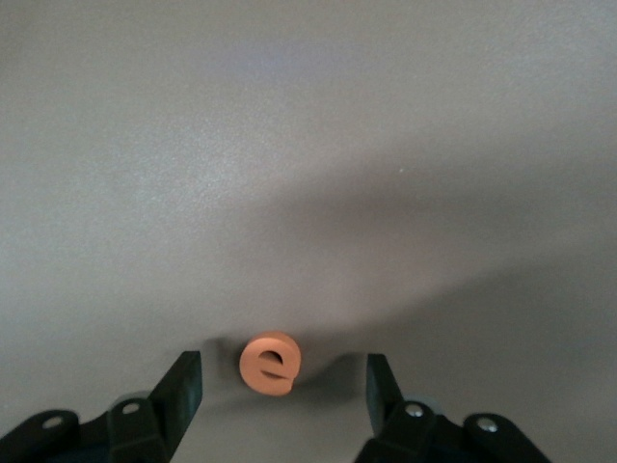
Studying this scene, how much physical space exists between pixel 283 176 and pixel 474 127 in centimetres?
7.9

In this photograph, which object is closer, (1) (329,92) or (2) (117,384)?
(1) (329,92)

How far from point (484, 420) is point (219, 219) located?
0.12 m

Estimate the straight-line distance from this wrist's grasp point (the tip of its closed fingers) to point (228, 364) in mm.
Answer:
26

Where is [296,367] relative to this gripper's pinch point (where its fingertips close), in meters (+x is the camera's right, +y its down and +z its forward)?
(0.005, -0.003, -0.008)

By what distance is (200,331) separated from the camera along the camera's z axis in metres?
0.16

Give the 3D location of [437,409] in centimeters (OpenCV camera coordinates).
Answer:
(5.5, 7.7, 16.2)

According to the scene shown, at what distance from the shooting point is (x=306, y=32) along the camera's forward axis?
14.7 centimetres

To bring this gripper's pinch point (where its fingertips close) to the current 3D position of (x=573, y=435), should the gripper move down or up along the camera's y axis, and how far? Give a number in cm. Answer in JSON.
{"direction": "down", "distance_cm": 2.9}

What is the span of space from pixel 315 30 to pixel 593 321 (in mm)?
166

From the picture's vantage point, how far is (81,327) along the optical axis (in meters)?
0.17

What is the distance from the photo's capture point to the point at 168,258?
16.1 cm

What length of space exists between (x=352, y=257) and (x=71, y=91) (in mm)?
136

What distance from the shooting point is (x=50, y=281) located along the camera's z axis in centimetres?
16.5

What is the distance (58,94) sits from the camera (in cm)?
15.5

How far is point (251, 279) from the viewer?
0.16 metres

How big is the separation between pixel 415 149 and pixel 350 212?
1.45 inches

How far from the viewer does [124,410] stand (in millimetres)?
109

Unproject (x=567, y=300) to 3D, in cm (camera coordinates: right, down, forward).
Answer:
(10.7, 2.8, 15.5)

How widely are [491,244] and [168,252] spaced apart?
136mm

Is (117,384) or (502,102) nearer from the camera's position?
(502,102)

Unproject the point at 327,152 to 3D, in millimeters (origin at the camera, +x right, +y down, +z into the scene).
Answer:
(7, -33, 152)

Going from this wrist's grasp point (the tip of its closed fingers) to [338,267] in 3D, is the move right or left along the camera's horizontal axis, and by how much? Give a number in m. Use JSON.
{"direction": "right", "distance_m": 0.023}

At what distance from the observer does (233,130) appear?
0.502ft
